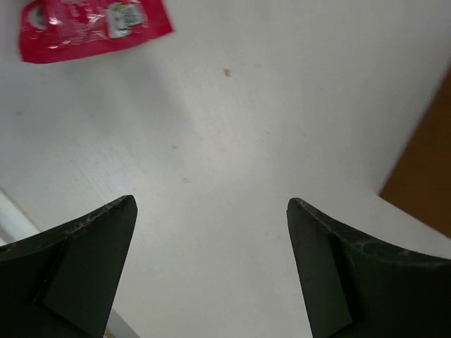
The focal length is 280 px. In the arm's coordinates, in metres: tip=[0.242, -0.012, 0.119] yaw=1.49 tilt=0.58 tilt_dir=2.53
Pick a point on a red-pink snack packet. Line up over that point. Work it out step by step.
Red-pink snack packet: pixel (60, 29)
Going straight down, the gripper lands at: (176, 144)
Gap right in the picture ≈ -0.073 m
Gap up in the picture ≈ 0.090 m
Picture right, in the arm's axes = (cos(yaw), sin(yaw)) = (cos(1.49), sin(1.49)) = (0.081, 0.997)
Picture up, in the arm's axes = (-sin(yaw), cos(yaw)) = (-0.997, 0.081)
Move = gap right × picture right + gap up × picture up = -0.073 × (0.081, 0.997) + 0.090 × (-0.997, 0.081) = (-0.096, -0.065) m
New position = tip + move = (0.242, -0.012) + (-0.096, -0.065) = (0.146, -0.077) m
Length of the move = √((-0.096)² + (-0.065)²) = 0.116 m
Lined up to begin with (within 0.02 m)? 0.116 ≥ 0.02, so no
